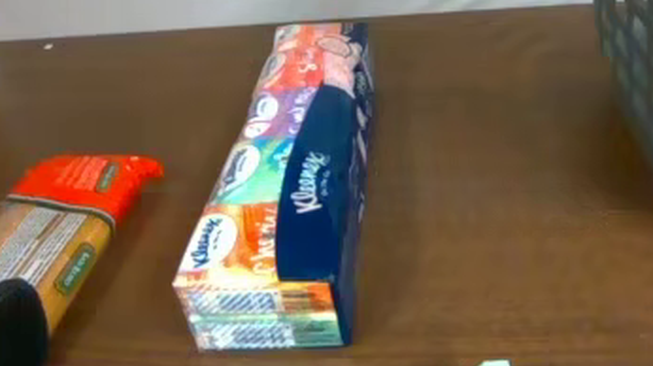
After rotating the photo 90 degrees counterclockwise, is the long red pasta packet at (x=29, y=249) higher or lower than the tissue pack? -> lower
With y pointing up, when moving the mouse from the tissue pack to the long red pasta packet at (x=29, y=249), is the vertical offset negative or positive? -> negative
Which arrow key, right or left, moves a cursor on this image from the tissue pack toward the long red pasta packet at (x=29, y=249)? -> left
